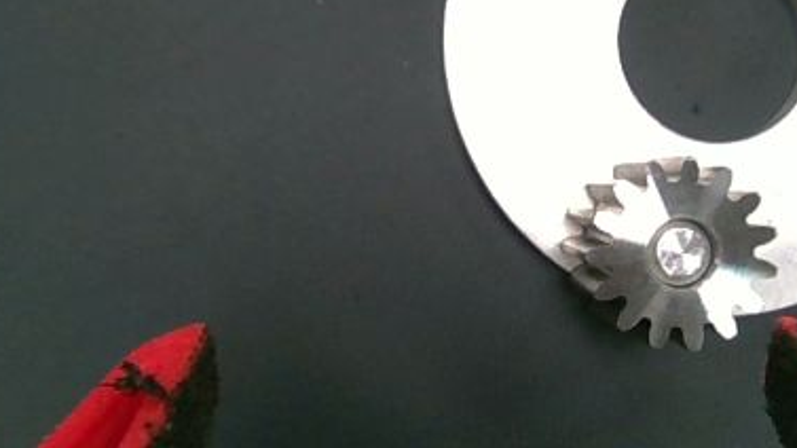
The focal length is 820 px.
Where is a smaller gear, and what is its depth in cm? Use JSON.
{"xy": [666, 241], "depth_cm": 17.0}
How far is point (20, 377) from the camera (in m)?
0.196
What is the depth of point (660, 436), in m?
0.201
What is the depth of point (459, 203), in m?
0.201
